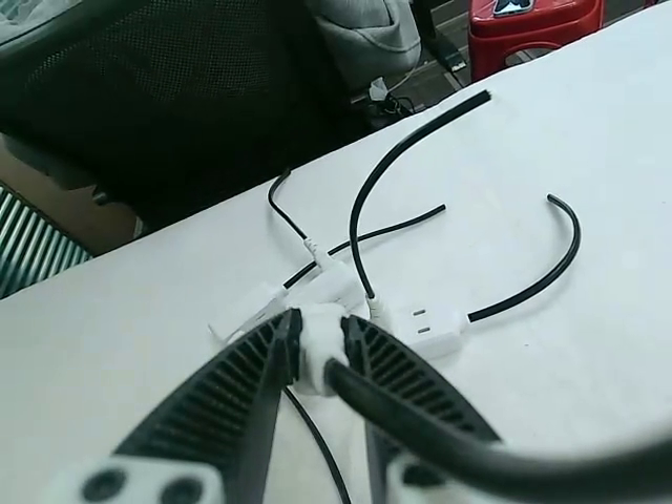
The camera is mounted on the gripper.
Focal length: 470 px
camera-to-spot at pixel column 317, row 482 distance - 26cm
camera range to the spot at pixel column 510, row 287 - 28cm
spatial distance the spot at pixel column 585, row 233 to the spot at pixel column 317, row 482 - 21cm
the spot at pixel column 215, row 62 depth - 51cm
the spot at pixel column 616, row 363 distance from the spot at pixel column 170, row 313 - 31cm
the spot at pixel column 170, row 313 range from camera - 38cm
farther item, the spot at pixel column 585, row 233 vs the spot at pixel column 616, row 363 - the spot at pixel column 585, row 233
distance between the spot at pixel column 103, row 410 and the spot at pixel column 510, row 287 - 30cm
